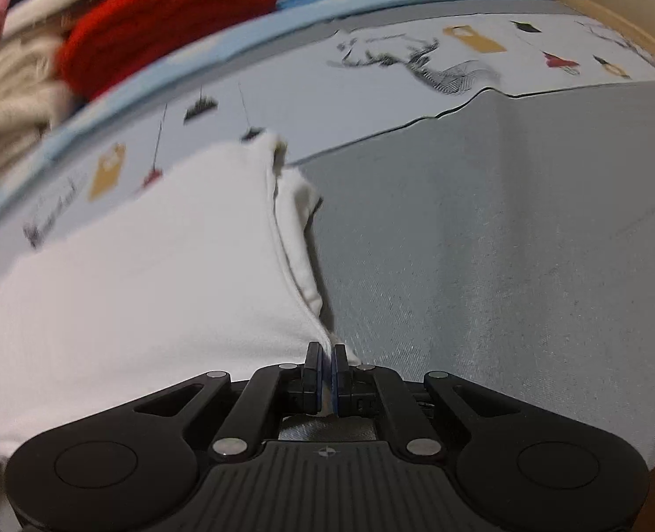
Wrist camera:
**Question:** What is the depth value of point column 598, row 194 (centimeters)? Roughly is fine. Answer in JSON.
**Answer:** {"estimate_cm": 22}

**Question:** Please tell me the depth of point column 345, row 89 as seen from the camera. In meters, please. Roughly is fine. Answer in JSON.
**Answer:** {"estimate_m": 0.37}

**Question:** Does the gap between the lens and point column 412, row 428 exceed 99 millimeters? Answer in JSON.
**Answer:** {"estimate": false}

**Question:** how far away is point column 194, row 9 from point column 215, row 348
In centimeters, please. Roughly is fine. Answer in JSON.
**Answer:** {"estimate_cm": 78}

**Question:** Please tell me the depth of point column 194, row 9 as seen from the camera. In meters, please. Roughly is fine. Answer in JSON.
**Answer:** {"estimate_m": 0.55}

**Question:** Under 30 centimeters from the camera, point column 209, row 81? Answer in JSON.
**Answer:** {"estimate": false}

